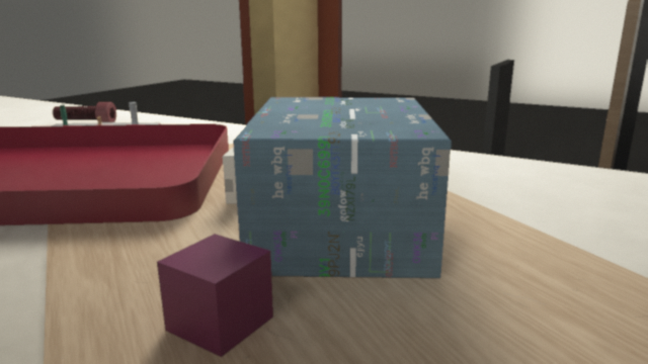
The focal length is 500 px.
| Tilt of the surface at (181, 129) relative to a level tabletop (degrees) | 88 |
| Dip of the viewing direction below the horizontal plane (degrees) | 18 |
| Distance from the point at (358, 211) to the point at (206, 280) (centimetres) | 9.4 |
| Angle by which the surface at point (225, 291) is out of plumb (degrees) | 0 |
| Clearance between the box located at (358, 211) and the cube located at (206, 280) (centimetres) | 2.2 |
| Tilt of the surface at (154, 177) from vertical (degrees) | 90 |
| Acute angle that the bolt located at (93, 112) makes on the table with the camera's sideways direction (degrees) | 3 |
